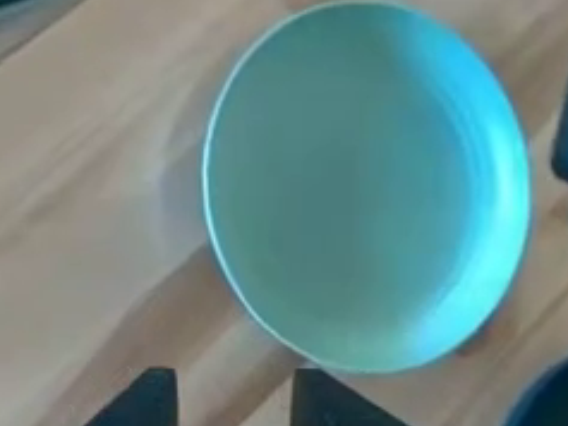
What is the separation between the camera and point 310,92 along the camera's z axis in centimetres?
43.9

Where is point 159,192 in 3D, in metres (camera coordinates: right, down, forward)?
(-0.066, -0.011, 0.406)

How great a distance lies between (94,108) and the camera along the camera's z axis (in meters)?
0.394

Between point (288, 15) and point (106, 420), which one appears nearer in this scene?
point (106, 420)

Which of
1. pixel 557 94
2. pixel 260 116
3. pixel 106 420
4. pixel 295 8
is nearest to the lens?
pixel 106 420

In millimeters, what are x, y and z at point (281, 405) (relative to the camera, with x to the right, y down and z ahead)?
(-2, 106, 426)

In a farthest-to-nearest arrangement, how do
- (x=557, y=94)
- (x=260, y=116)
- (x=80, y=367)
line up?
1. (x=557, y=94)
2. (x=260, y=116)
3. (x=80, y=367)

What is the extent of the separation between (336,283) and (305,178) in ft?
0.200

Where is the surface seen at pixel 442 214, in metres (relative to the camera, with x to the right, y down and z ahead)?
(0.090, 0.002, 0.473)

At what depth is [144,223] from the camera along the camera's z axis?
400 millimetres

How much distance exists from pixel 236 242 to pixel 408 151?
0.127 metres

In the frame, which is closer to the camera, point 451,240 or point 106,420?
point 106,420

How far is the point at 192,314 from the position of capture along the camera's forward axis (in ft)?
1.339

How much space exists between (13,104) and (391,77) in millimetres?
214

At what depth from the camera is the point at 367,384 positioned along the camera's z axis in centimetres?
45.1

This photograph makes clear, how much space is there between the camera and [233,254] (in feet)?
1.295

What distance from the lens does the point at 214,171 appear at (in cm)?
39.1

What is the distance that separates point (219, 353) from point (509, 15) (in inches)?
11.18

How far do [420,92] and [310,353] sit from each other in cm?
17.0

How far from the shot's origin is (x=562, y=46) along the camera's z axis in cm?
53.7

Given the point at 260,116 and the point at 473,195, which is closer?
the point at 260,116

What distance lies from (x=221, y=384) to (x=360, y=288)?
0.096 m

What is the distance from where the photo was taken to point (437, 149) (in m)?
0.475
